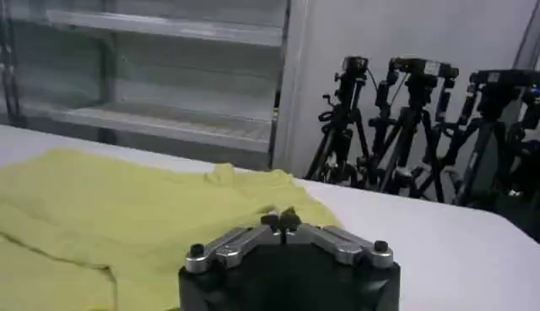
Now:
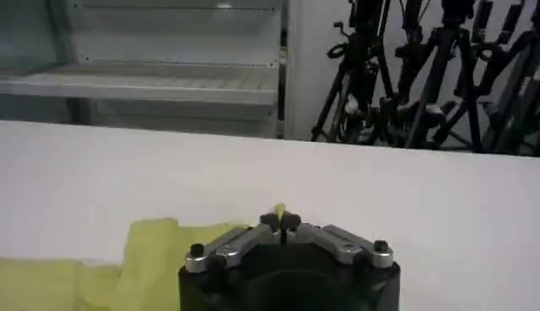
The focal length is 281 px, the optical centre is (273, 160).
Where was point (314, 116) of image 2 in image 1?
[306, 168]
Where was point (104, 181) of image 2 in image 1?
[138, 179]
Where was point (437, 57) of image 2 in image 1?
[404, 130]
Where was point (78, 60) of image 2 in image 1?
[116, 100]
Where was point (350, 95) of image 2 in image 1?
[333, 152]
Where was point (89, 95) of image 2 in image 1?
[121, 128]
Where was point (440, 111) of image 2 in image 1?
[410, 174]
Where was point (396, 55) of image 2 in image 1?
[369, 125]
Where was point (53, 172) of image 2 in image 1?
[107, 171]
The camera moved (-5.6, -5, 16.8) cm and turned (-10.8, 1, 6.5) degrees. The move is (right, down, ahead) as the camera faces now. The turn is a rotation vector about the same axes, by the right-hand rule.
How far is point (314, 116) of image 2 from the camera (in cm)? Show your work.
In image 1: (306, 168)
Lens distortion: small
Corrected for the turn = (306, 168) rotated by (10.8, -1, -6.5) degrees = (299, 111)
Disparity in x = 299 - 314 = -15 px
Pixels from centre = 299 - 273 = 26 px
Depth = (focal length × move right - pixels from centre × move ahead) / disparity = (281 × (-5.6) - 26 × 16.8) / (-15) = (-1573.6 - 436.8) / (-15) = -2010.4 / (-15) = 134.0 cm
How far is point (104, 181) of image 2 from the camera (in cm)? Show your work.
In image 1: (138, 179)
Lens distortion: small
Corrected for the turn = (138, 179) rotated by (10.8, -1, -6.5) degrees = (132, 142)
Disparity in y = 142 - 181 = -39 px
Pixels from centre = 142 - 160 = -18 px
Depth = (focal length × move down - pixels from centre × move ahead) / disparity = (281 × (-5) - (-18) × 16.8) / (-39) = (-1405 - (-302.4)) / (-39) = -1102.6 / (-39) = 28.3 cm
